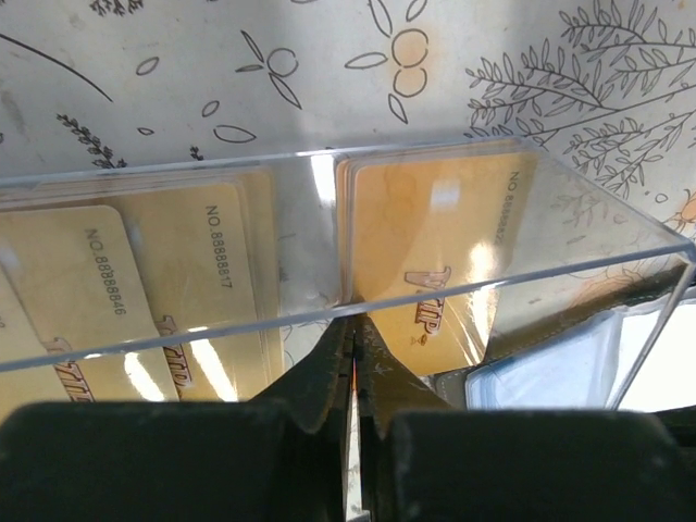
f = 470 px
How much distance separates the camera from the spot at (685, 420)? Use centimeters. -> 11.3
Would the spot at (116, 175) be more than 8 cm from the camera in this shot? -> Yes.
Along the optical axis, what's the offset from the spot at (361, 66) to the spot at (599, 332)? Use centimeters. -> 7.9
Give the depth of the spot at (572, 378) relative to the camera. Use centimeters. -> 20.5
